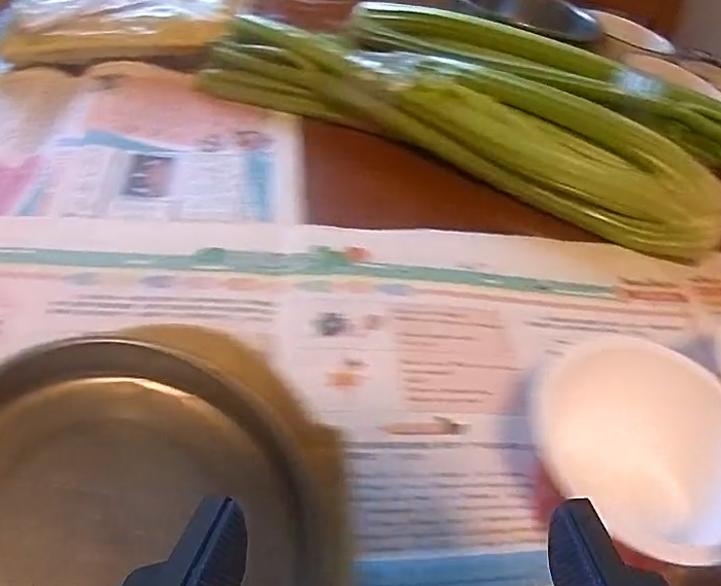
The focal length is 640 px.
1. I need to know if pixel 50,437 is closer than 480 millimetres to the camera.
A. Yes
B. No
A.
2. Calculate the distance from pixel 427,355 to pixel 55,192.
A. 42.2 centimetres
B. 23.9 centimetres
B.
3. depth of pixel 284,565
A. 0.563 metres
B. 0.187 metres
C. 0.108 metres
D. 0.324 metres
B.
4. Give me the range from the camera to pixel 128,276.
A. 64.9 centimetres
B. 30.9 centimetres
B.
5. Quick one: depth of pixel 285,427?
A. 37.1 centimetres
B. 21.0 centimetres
B.
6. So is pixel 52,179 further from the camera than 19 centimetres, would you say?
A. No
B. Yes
B.
